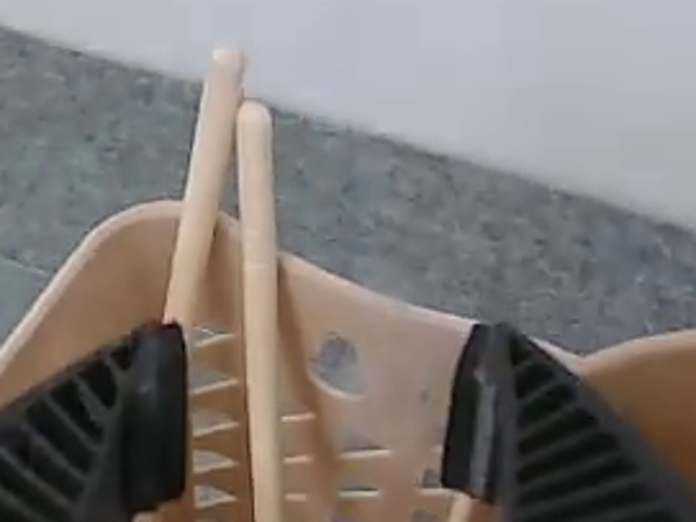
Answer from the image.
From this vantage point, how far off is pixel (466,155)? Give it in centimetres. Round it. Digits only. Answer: 41
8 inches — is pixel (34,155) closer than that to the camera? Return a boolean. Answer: False
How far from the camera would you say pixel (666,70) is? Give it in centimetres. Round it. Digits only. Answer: 37
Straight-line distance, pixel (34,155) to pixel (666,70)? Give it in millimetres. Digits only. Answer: 207
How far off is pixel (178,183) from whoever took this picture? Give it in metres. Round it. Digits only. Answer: 0.39
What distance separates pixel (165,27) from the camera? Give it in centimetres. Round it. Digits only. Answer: 42
